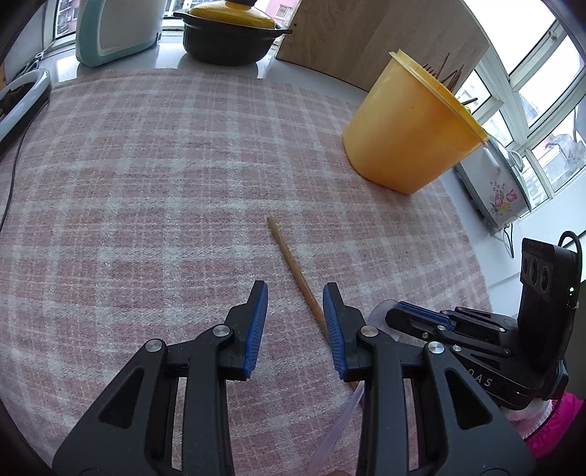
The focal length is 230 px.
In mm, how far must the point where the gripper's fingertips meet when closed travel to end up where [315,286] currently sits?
37

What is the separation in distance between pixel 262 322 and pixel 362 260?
0.125 meters

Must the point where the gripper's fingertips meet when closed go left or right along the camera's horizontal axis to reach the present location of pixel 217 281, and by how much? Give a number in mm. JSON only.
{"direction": "left", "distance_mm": 48}

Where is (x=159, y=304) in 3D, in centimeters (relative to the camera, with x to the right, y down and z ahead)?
(-8.1, 4.4, 11.4)

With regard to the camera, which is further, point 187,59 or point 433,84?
point 187,59

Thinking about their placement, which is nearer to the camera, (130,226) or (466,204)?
(130,226)

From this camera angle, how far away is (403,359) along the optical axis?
0.215ft

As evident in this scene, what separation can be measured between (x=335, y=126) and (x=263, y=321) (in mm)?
274

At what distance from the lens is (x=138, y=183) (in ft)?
0.457

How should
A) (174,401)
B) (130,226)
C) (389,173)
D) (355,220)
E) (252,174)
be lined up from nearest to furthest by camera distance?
(174,401)
(130,226)
(252,174)
(355,220)
(389,173)

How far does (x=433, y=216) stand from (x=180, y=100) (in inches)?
14.52

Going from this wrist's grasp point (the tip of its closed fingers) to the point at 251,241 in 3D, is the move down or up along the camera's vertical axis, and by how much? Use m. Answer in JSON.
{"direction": "up", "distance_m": 0.027}

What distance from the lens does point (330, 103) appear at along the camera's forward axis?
0.320 metres

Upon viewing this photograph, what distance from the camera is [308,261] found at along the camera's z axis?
17.1cm

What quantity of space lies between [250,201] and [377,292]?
0.132 metres

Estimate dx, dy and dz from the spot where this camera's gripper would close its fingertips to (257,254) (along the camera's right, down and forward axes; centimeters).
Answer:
(-2.5, -1.9, 2.6)

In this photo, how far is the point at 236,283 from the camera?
0.141 metres

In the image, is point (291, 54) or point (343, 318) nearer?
point (343, 318)

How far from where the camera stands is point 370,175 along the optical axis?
245 millimetres

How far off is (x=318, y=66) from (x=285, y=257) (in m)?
0.435

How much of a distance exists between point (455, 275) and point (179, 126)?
1.237 feet

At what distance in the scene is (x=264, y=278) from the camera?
0.494 feet

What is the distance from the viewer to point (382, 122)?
0.644 feet

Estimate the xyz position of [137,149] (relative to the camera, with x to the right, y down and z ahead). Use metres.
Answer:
(-0.134, -0.070, 0.150)

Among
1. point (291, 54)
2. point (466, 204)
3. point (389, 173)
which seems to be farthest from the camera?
point (466, 204)

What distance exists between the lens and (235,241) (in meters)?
0.154

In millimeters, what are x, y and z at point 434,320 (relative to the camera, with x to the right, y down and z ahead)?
(108, 69, 140)
